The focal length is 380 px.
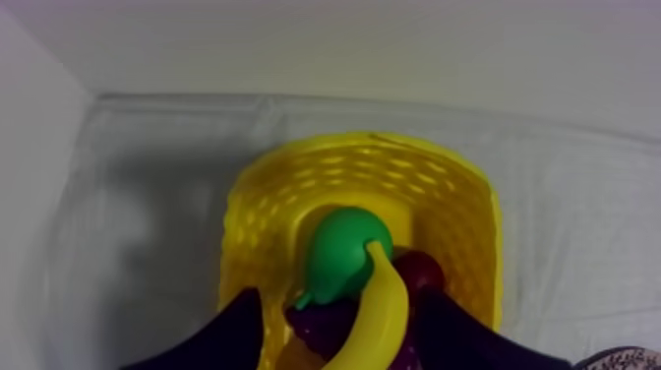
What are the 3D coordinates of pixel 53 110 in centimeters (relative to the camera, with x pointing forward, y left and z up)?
(36.7, 33.7, 9.5)

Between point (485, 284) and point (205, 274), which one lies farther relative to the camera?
point (205, 274)

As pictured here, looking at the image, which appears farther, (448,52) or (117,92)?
(117,92)

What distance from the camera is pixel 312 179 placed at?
1.062 ft

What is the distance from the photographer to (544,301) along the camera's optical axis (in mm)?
352

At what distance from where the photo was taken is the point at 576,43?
27.6 centimetres

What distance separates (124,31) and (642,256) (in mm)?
648

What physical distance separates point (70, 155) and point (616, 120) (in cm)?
69.6

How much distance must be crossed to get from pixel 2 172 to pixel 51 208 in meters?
0.098

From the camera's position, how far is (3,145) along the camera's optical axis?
289mm

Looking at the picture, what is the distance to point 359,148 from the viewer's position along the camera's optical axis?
0.988 ft

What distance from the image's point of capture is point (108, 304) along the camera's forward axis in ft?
1.198

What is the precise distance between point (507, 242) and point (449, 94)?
0.559ft

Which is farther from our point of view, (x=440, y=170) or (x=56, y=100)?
(x=56, y=100)

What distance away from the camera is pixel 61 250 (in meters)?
0.381

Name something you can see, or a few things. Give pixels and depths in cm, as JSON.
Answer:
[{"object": "small red fruit", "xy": [422, 272], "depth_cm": 30.9}]

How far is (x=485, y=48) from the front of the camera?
310mm

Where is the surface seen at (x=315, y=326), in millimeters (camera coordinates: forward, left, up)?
(313, 13, -119)
